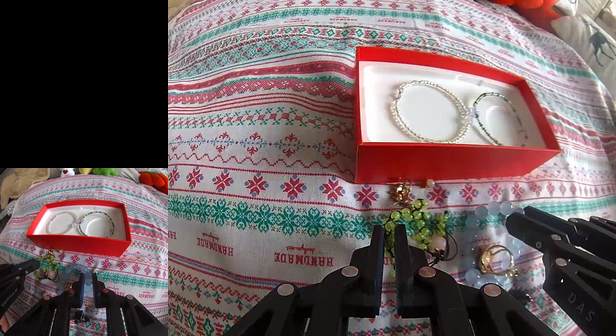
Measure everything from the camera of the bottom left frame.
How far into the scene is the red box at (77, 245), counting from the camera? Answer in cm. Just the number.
12.6
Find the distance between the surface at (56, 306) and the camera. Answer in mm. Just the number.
60
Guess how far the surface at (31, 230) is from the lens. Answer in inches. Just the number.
5.2
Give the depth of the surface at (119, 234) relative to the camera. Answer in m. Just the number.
0.118
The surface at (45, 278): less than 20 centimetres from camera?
yes
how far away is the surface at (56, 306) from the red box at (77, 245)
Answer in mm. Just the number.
93
